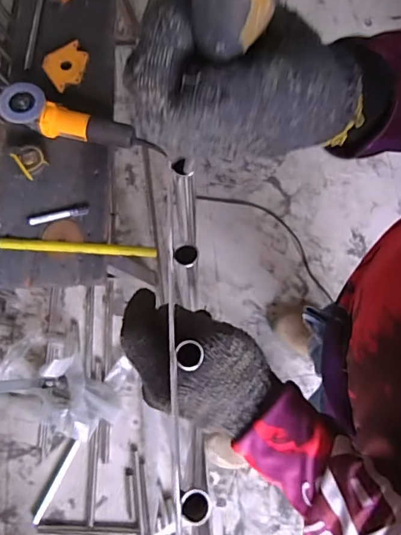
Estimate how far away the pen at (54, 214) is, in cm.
101.7
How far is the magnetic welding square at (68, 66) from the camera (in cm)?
112.4
